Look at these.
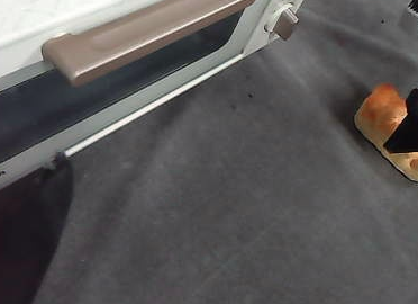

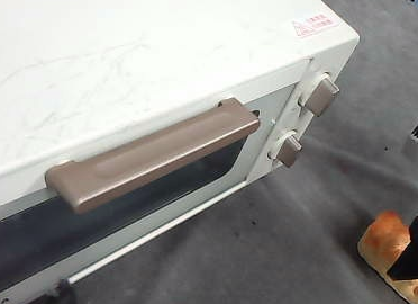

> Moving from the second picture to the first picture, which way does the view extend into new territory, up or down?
Down.
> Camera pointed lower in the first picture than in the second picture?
Yes.
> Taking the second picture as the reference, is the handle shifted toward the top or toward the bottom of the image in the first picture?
Toward the top.
